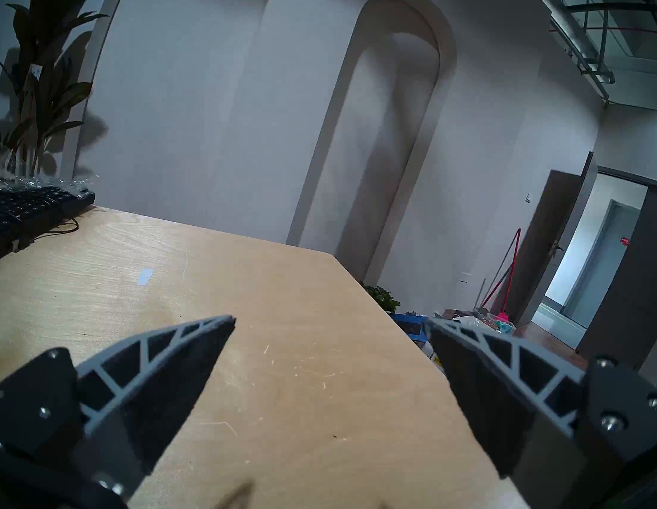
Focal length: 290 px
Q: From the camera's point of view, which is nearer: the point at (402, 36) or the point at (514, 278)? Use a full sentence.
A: The nearer to the camera, of the point at (402, 36) and the point at (514, 278), is the point at (402, 36).
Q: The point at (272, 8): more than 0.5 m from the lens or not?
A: yes
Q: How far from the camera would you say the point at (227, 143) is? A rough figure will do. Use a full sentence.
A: Relative to the camera, the point at (227, 143) sits at a depth of 1.5 m.
